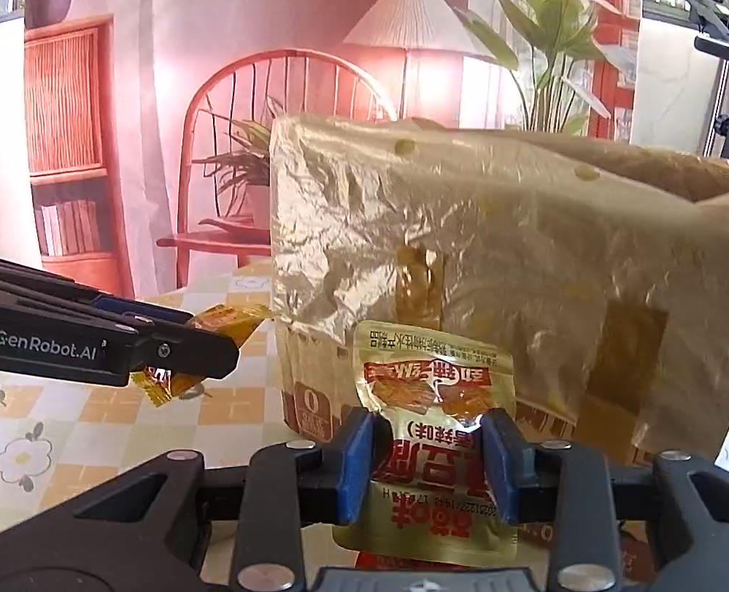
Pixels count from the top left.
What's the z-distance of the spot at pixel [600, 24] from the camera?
920mm
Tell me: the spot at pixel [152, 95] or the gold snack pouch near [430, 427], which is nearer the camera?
The gold snack pouch near [430, 427]
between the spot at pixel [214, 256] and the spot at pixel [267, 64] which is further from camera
The spot at pixel [214, 256]
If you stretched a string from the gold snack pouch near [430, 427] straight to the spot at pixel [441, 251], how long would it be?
147mm
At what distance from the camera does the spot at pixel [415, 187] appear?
263mm
